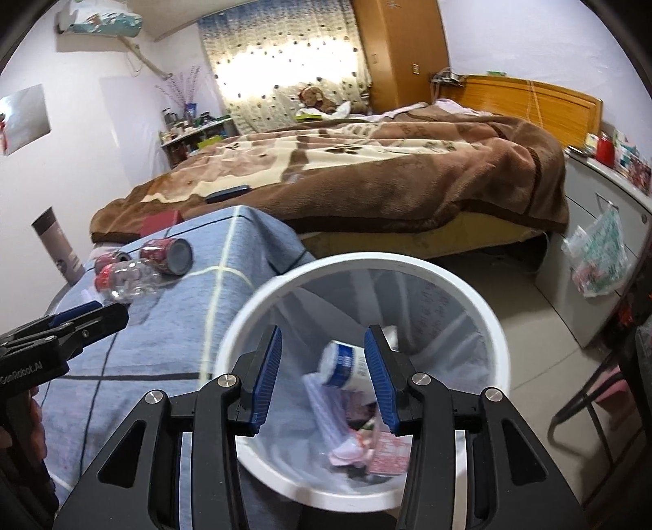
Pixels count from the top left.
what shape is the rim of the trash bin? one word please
round
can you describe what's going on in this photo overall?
it's a lived-in bedroom with a big bed, a bright curtained window and a tall wooden wardrobe. in front there's a lined trash bin with some rubbish in it, next to a blue cloth-covered surface holding cans and a clear bottle. black gripper jaws with blue pads reach in from the bottom.
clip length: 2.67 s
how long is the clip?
2.67 seconds
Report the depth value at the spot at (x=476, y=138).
About 0.691 meters.
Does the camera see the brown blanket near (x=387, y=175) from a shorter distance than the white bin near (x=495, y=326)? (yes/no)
No.
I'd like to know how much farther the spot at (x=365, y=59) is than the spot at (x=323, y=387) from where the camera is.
About 1.529 meters.
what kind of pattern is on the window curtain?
it's pale with lots of small dark spots scattered over it.
